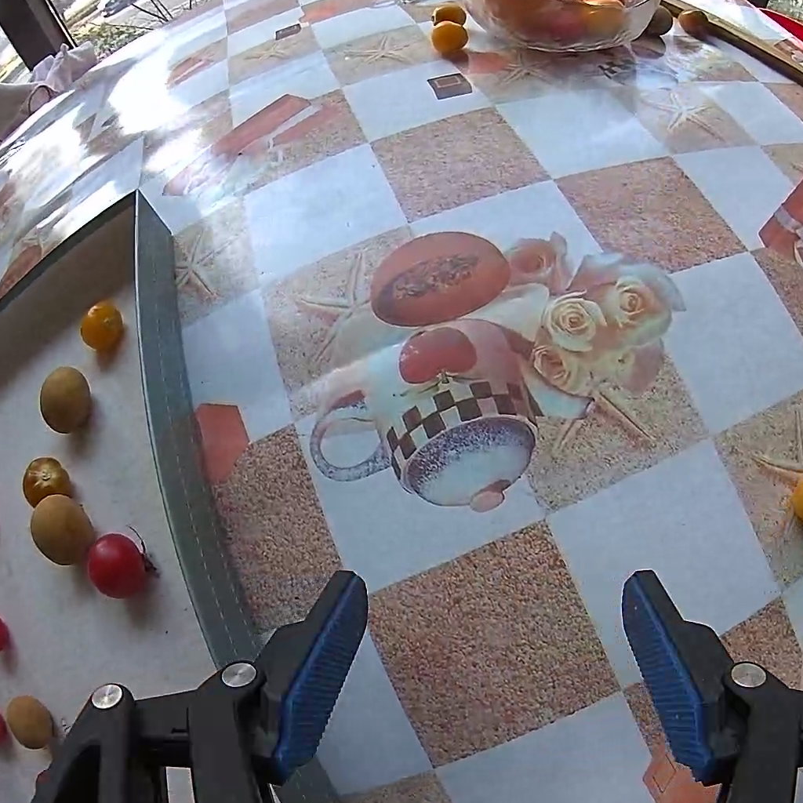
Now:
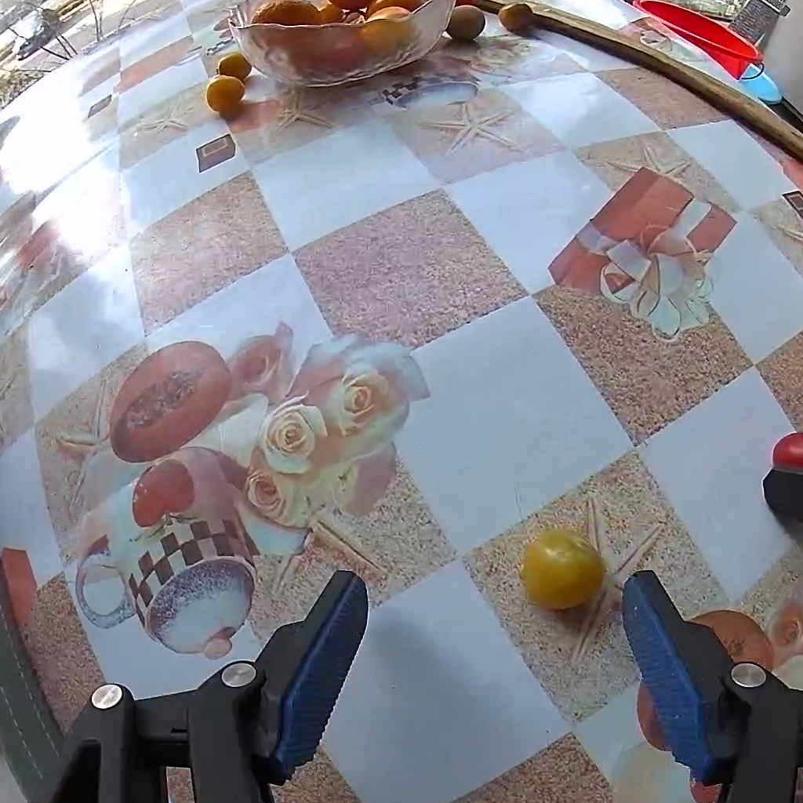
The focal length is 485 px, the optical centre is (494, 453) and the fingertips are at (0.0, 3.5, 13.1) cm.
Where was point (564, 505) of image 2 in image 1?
[781, 410]
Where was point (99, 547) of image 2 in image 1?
[350, 401]
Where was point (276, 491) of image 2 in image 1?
[561, 363]
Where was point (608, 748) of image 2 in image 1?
out of view
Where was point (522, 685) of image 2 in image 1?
[749, 548]
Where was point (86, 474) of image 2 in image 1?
[337, 333]
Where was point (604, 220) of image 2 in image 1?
[791, 206]
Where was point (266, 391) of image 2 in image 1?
[546, 283]
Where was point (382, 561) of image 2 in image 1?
[652, 431]
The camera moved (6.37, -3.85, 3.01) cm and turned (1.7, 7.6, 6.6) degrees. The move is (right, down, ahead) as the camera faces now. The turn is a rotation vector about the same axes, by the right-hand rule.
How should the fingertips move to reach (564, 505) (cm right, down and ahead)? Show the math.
Same point in image 1: (781, 410)
Lens distortion: too large to triangulate
Depth by eye ≈ 14.5 cm
Right of the camera = (x - centre x) * depth / focal length = (564 - 494) * 14.5 / 485 = 2.1 cm
Down from the camera = (y - centre y) * depth / focal length = (505 - 453) * 14.5 / 485 = 1.6 cm
Offset = (right, down, depth) - fingertips = (2.1, 1.6, 14.5) - (0.0, 3.5, 13.1) = (2.1, -1.9, 1.4) cm
Is that point where the fingertips would close? no
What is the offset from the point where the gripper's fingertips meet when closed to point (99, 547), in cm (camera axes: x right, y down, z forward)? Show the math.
Same point in image 1: (350, 401)
Lens distortion: too large to triangulate
Depth by eye ≈ 12.3 cm
Right of the camera ≈ -13.6 cm
Down from the camera ≈ 3.2 cm
Offset = (right, down, depth) - fingertips = (-13.6, 3.2, 12.3) - (0.0, 3.5, 13.1) = (-13.6, -0.3, -0.8) cm
Is that point where the fingertips would close? no
